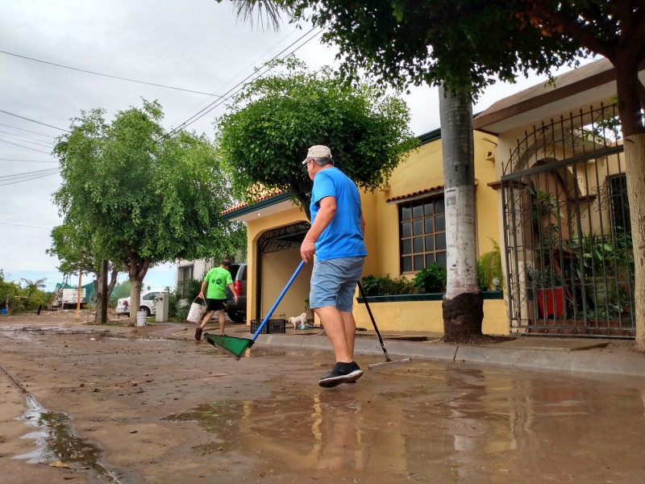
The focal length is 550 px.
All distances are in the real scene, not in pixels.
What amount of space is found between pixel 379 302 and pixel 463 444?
8692 millimetres

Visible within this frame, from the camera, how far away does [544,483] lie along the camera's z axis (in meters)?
2.06

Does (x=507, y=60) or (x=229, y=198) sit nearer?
(x=507, y=60)

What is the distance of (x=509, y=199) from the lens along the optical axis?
28.0 feet

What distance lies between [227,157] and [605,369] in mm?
6881

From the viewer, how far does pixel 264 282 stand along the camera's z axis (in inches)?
649

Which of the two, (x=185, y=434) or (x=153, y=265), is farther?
(x=153, y=265)

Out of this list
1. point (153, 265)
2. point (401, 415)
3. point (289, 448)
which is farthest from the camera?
point (153, 265)

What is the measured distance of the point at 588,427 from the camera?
2.92 meters

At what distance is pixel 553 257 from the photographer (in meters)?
7.93

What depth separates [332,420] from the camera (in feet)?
10.4

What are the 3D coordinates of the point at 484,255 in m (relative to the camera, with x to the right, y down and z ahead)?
(2.94, 0.24, 9.95)

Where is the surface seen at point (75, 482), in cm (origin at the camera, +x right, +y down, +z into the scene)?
(-94, 92, 210)

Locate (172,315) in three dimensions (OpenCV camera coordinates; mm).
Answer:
(-6733, 3285, 24797)

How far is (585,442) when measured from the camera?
103 inches

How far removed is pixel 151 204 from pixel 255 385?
14.8 metres

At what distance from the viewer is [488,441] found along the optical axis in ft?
8.70

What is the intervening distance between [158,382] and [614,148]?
236 inches

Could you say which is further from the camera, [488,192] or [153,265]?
[153,265]

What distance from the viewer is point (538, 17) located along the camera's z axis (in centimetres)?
505

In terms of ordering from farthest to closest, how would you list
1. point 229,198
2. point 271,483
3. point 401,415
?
1. point 229,198
2. point 401,415
3. point 271,483

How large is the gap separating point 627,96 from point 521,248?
13.1ft

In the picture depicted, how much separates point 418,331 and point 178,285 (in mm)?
21996
